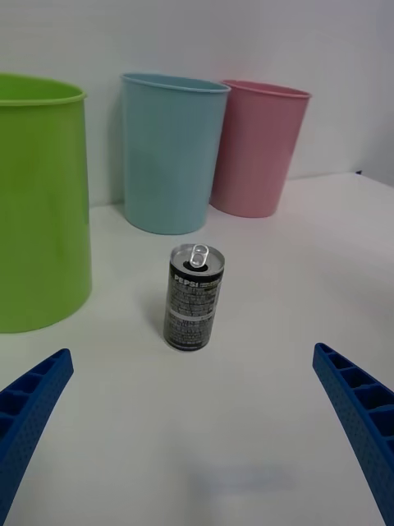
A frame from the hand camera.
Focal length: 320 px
[INFO] the can near 194,297 - width: 5.0 centimeters.
[INFO] the light blue bin near 171,152 camera depth: 46.3 centimeters.
[INFO] the can near 194,297 overall length: 11.2 centimeters.
